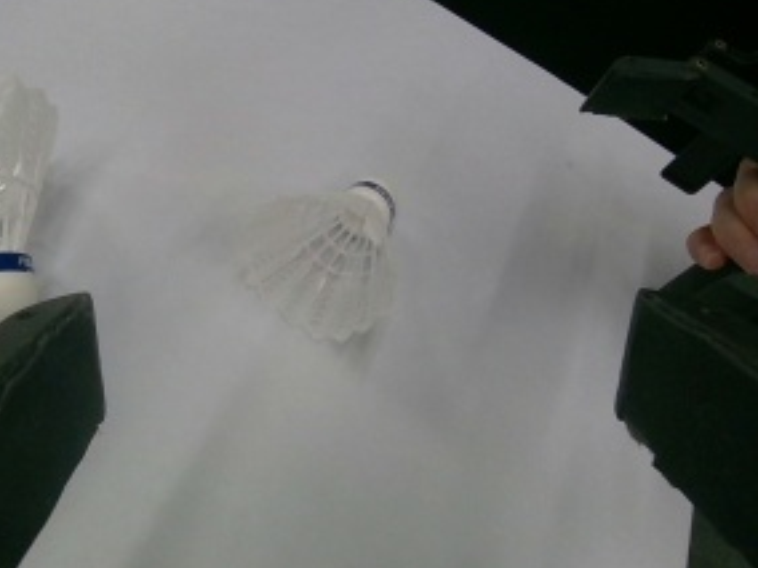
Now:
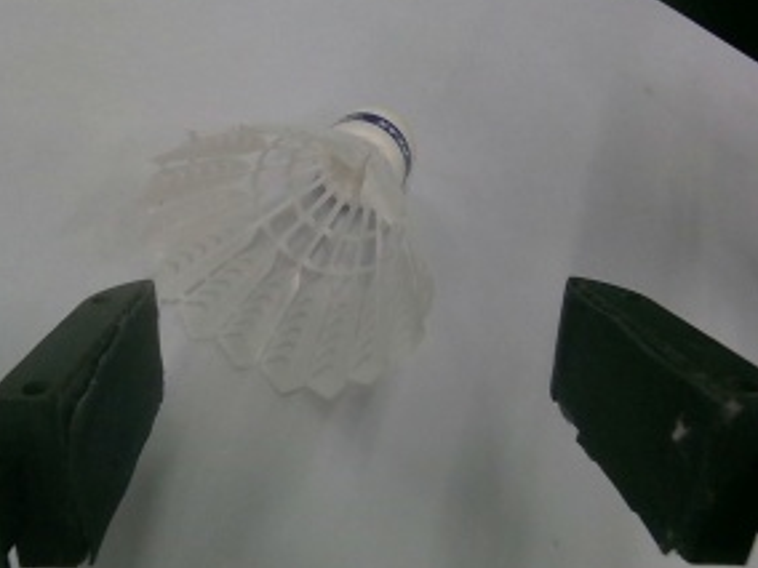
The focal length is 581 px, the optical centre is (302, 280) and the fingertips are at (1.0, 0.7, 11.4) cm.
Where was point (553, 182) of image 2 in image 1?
[492, 226]
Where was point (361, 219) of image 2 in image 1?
[363, 245]
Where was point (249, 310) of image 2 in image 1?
[296, 294]
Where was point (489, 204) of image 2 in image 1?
[447, 238]
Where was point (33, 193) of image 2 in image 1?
[175, 222]
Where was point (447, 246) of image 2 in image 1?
[417, 263]
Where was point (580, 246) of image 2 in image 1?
[507, 269]
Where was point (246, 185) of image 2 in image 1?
[297, 222]
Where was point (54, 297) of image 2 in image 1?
[189, 283]
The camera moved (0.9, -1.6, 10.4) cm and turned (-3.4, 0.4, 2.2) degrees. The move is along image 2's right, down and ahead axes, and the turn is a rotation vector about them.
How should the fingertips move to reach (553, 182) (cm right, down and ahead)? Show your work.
In image 1: (492, 226)
Lens distortion: small
Without the rotation = (492, 226) rotated by (3.4, -0.4, -2.2) degrees = (486, 184)
Parallax in x = 486 − 553 = -67 px
Pixels from centre = 486 − 302 = 184 px
Depth = (focal length × move right − pixels from centre × move ahead) / parallax = (581 × 0.9 − 184 × 10.4) / (-67) = (522.9 − 1913.6) / (-67) = -1390.7 / (-67) = 20.8 cm
Right of the camera = (x − centre x) × depth / focal length = (553 − 302) × 20.8 / 581 = 9.0 cm
Down from the camera = (y − centre y) × depth / focal length = (182 − 280) × 20.8 / 581 = -3.5 cm
Offset = (right, down, depth) − fingertips = (9.0, -3.5, 20.8) − (1.0, 0.7, 11.4) = (8.0, -4.2, 9.4) cm
Would closing now pinch that exact spot? no
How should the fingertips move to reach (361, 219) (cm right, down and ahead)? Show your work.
In image 1: (363, 245)
Lens distortion: small
Without the rotation = (363, 245) rotated by (3.4, -0.4, -2.2) degrees = (357, 208)
Parallax in y = 208 − 219 = -11 px
Pixels from centre = 208 − 280 = -72 px
Depth = (focal length × move down − pixels from centre × move ahead) / parallax = (581 × (-1.6) − (-72) × 10.4) / (-11) = (-929.6 − (-748.8)) / (-11) = -180.8 / (-11) = 16.4 cm
Right of the camera = (x − centre x) × depth / focal length = (361 − 302) × 16.4 / 581 = 1.7 cm
Down from the camera = (y − centre y) × depth / focal length = (219 − 280) × 16.4 / 581 = -1.7 cm
Offset = (right, down, depth) − fingertips = (1.7, -1.7, 16.4) − (1.0, 0.7, 11.4) = (0.7, -2.4, 5.0) cm
Would closing now pinch that exact spot? no
